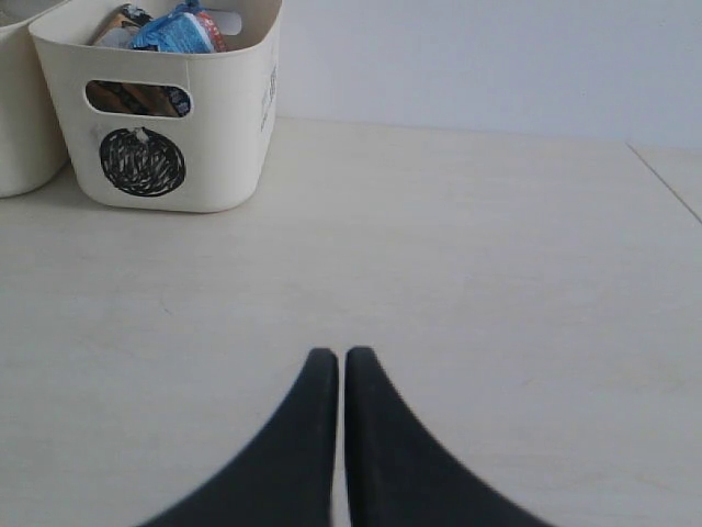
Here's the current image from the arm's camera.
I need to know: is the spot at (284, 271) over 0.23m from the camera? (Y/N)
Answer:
Y
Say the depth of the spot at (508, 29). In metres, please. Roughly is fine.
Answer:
Approx. 0.59m
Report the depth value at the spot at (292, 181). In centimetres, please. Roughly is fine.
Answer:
Approx. 54cm
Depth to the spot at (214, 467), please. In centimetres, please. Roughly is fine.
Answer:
Approx. 29cm
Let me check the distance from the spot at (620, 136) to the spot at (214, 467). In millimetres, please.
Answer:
Approx. 603mm
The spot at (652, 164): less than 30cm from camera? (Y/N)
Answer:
N
